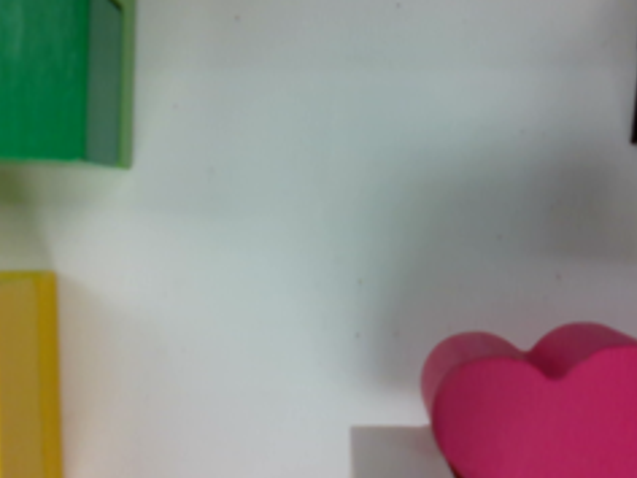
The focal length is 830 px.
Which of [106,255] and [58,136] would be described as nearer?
[58,136]

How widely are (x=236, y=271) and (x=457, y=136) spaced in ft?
0.17

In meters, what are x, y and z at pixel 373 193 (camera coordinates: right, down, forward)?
(0.011, -0.009, 0.170)

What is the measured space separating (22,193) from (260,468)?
75 millimetres

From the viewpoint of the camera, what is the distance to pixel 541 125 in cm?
16.8

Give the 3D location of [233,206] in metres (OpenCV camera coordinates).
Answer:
(-0.017, -0.007, 0.171)

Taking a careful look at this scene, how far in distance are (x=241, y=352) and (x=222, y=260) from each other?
0.77 inches

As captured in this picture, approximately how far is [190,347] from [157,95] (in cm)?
5.2

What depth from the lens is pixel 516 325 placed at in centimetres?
17.0

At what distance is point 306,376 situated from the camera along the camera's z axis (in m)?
0.17

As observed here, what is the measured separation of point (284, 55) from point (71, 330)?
71 millimetres

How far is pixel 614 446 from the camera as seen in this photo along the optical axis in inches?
4.69

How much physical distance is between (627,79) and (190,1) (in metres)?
0.09

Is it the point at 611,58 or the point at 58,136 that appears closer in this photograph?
the point at 58,136

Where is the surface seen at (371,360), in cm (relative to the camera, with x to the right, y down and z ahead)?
(1.1, 2.5, 17.2)

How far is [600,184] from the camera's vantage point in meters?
0.17

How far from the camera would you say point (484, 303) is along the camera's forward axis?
0.17 meters

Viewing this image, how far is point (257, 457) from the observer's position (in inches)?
6.85

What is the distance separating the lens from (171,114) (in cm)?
17.1

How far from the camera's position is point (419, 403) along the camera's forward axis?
17.2 centimetres
